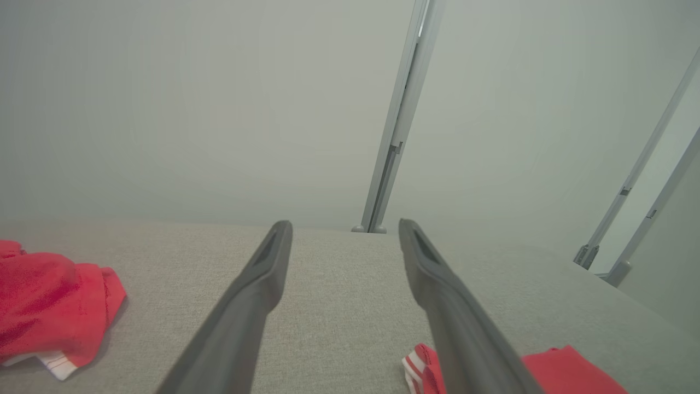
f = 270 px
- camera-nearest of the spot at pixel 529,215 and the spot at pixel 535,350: The spot at pixel 535,350.
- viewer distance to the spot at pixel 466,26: 63.7 cm.
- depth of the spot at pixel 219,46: 53.3 cm.
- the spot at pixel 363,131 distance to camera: 68.7 cm.
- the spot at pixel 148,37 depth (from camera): 49.5 cm.
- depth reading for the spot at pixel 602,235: 109.0 cm.
